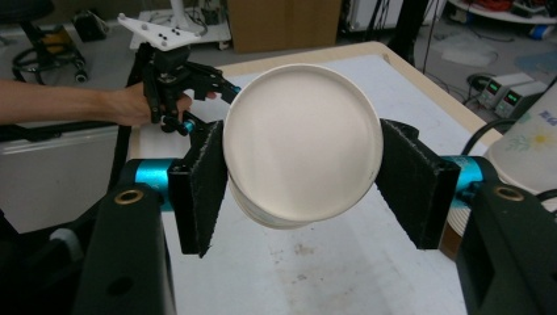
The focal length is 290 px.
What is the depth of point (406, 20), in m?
1.30
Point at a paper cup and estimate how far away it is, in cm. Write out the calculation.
Position in the image: (304, 135)
Edge pixels: (224, 156), (382, 133)
Size in the image = sqrt((382 - 224)**2 + (156 - 133)**2) = 160 px
Physical size ~ 5.5 cm
Distance = focal length * physical size / size in the image = 290 * 5.5 / 160 = 10.0 cm
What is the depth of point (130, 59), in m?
1.95
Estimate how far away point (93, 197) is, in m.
1.19
